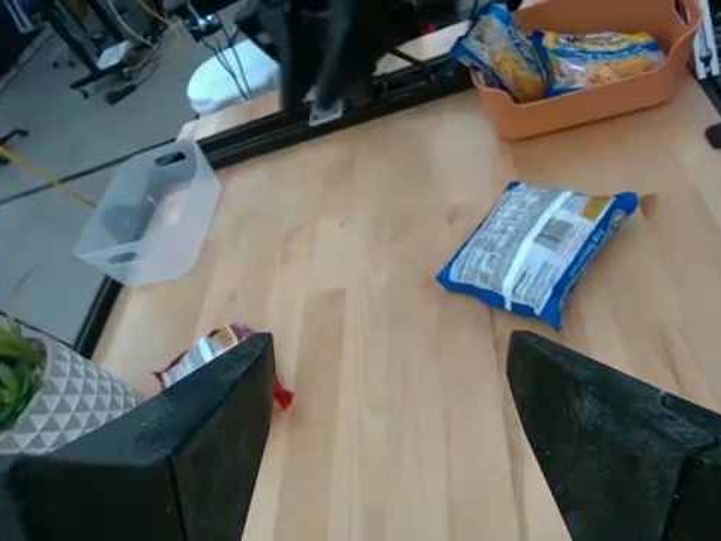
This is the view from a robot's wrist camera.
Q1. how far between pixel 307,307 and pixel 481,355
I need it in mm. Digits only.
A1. 192

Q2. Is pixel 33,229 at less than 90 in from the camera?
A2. no

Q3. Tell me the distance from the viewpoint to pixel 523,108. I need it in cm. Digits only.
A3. 50.0

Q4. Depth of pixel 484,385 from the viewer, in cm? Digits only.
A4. 38.8

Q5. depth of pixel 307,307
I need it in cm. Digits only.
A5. 51.3

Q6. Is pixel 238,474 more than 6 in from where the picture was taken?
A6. no

